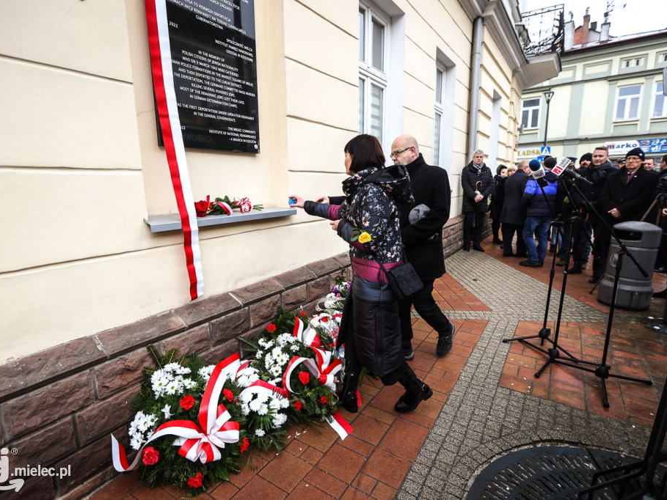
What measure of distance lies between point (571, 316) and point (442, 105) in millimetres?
4686

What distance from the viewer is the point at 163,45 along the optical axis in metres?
2.09

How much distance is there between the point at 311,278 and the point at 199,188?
135 centimetres

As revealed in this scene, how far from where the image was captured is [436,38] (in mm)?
6079

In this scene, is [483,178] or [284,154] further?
[483,178]

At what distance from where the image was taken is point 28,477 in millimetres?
1680

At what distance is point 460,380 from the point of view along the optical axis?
120 inches

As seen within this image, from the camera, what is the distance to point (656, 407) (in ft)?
8.92

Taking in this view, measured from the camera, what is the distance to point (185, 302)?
245 centimetres

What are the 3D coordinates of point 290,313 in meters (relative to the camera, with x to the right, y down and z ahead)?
(-0.38, 0.55, 3.08)

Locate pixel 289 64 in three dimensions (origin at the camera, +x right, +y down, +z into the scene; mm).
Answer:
(-381, -1595, 3081)

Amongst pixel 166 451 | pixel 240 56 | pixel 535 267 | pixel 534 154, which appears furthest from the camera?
pixel 534 154

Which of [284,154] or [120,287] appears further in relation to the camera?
[284,154]

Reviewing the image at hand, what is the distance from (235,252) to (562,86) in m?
29.8

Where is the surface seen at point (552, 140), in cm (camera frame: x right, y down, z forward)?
(1515, -762, 2559)

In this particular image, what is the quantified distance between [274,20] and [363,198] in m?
1.95

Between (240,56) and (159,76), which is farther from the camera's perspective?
(240,56)

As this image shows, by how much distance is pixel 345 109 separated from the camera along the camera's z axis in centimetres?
387

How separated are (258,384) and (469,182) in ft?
21.7

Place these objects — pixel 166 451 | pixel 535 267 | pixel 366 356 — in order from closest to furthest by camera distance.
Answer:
pixel 166 451 < pixel 366 356 < pixel 535 267

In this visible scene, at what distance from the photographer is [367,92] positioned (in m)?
4.79

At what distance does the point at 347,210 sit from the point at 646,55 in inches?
1198

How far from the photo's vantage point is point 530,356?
3.46 m
